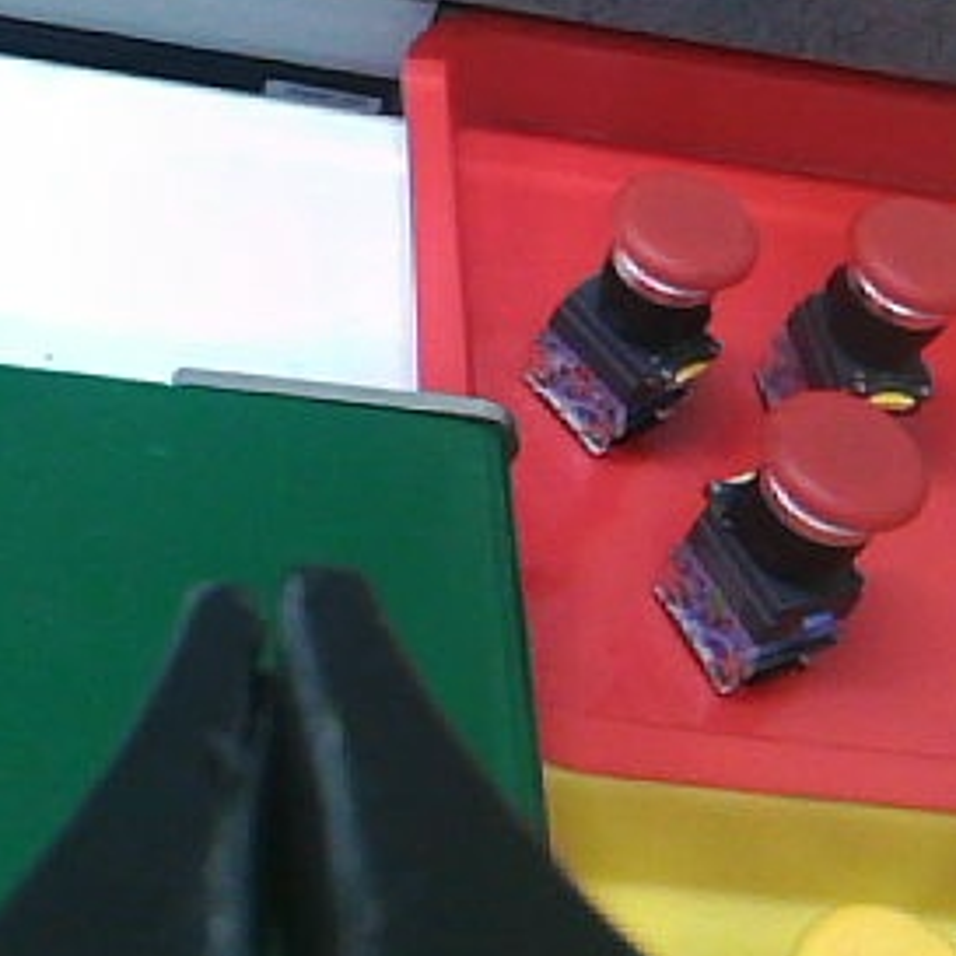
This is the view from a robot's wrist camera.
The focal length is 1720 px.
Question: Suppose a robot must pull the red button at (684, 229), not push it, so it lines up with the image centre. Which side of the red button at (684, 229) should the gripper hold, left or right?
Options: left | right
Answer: left

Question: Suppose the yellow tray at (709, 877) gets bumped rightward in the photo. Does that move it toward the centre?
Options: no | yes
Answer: no

